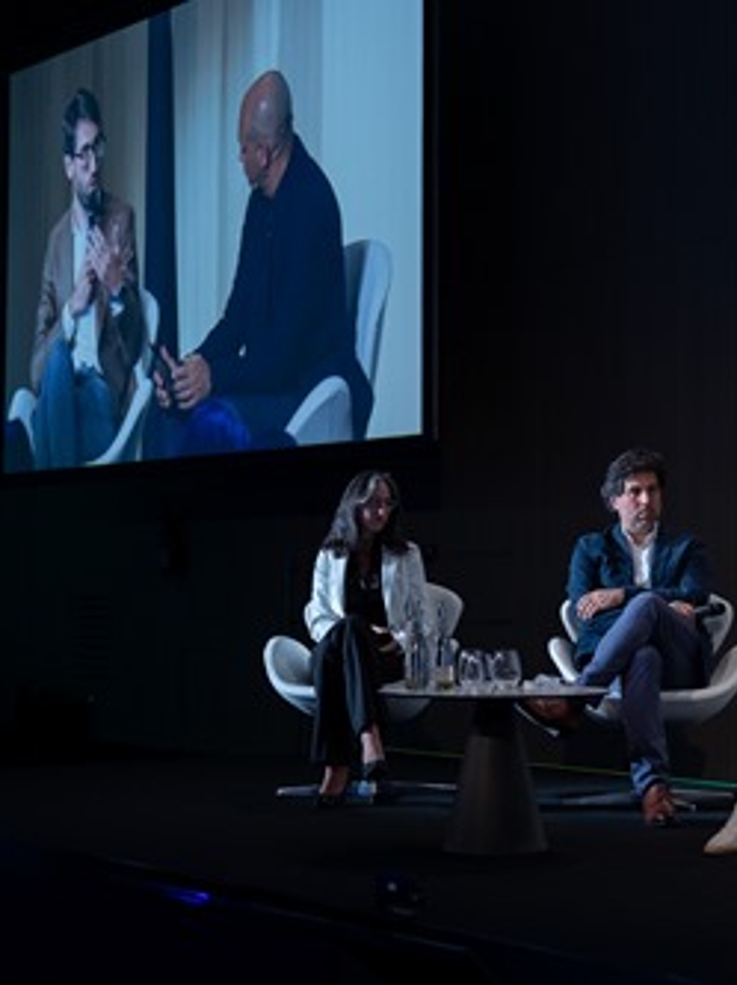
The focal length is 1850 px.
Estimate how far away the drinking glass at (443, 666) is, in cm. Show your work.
Edges: (446, 636), (443, 689)
Actual span ≈ 14.1 cm
Apparent span = √((446 - 443)² + (689 - 636)²) = 53 px
Distance = focal length · actual span / apparent span = 1850 · 14.1 / 53 = 492.2 cm
